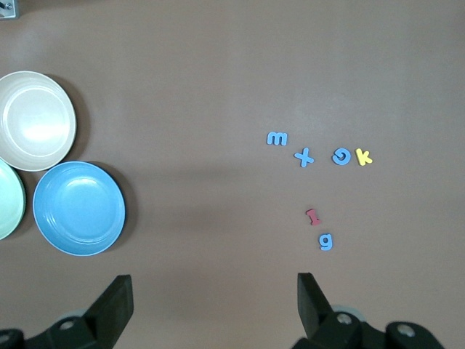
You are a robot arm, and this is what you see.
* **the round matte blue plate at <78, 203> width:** 20 centimetres
